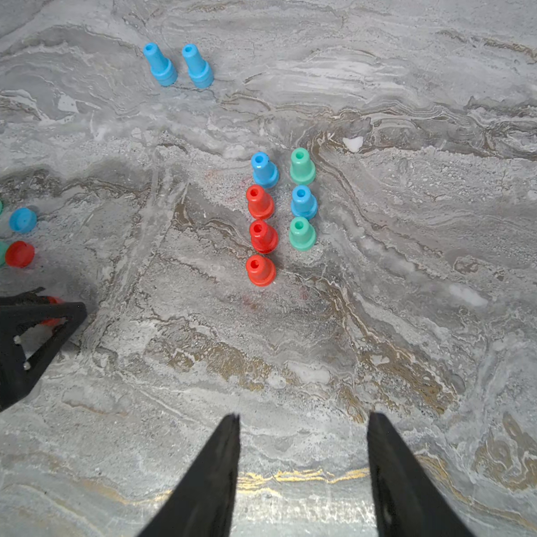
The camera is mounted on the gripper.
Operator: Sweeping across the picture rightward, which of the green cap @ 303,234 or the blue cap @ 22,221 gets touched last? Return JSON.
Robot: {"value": "the green cap"}
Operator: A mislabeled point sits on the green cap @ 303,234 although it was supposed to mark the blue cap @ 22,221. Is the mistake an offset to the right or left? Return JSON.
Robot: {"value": "right"}
